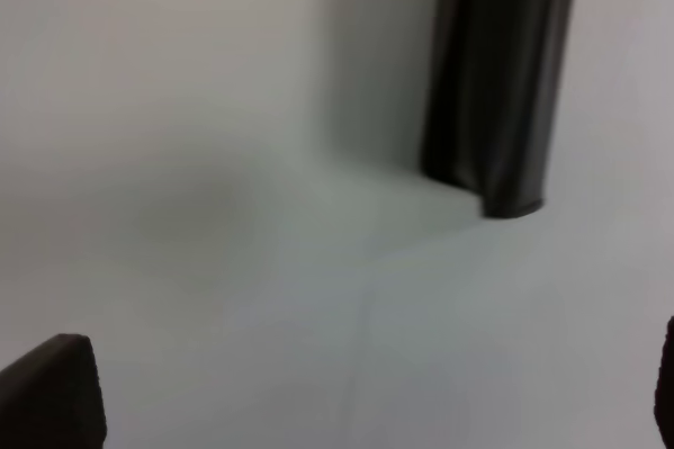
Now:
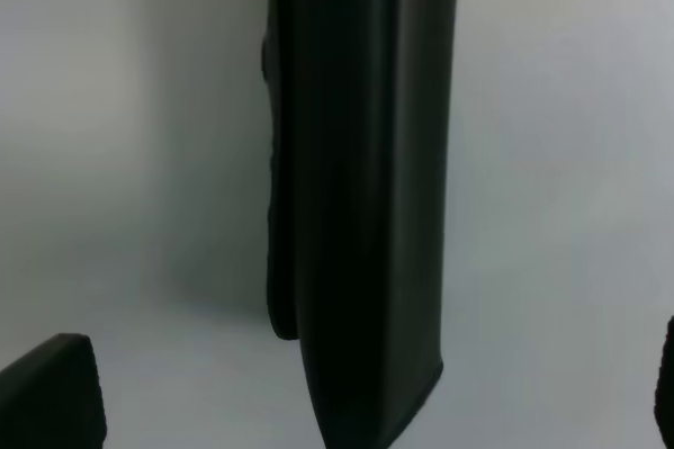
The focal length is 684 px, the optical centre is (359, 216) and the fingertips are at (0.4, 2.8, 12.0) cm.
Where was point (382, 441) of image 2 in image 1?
[515, 210]
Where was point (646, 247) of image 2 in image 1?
out of view
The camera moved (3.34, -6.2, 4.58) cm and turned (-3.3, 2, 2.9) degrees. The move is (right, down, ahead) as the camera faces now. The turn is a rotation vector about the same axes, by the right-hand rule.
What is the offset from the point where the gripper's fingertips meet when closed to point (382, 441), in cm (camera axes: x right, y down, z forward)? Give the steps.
In image 1: (515, 210)
Lens distortion: small
Corrected for the turn = (515, 210) rotated by (3.3, -2, -2.9) degrees = (489, 163)
Shift in y = 163 − 441 = -278 px
Pixels from centre = 163 − 216 = -53 px
Depth = (focal length × move down − pixels from centre × move ahead) ÷ shift = (684 × (-6.2) − (-53) × 4.58) ÷ (-278) = (-4240.8 − (-242.74)) ÷ (-278) = -3998.06 ÷ (-278) = 14.4 cm
Right of the camera = (x − centre x) × depth ÷ focal length = (382 − 359) × 14.4 ÷ 684 = 0.5 cm
Down from the camera = (y − centre y) × depth ÷ focal length = (441 − 216) × 14.4 ÷ 684 = 4.7 cm
Offset = (right, down, depth) − fingertips = (0.5, 4.7, 14.4) − (0.4, 2.8, 12.0) = (0.1, 1.9, 2.4) cm
Would closing now pinch that exact spot? no
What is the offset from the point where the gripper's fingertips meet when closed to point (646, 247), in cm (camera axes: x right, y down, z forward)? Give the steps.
In image 1: out of view, so can't triangulate
Depth ≈ 19.8 cm
Right of the camera = (x − centre x) × depth ÷ focal length = (646 − 359) × 19.8 ÷ 684 = 8.3 cm
Down from the camera = (y − centre y) × depth ÷ focal length = (247 − 216) × 19.8 ÷ 684 = 0.9 cm
Offset = (right, down, depth) − fingertips = (8.3, 0.9, 19.8) − (0.4, 2.8, 12.0) = (7.9, -1.9, 7.8) cm
Would closing now pinch that exact spot? no
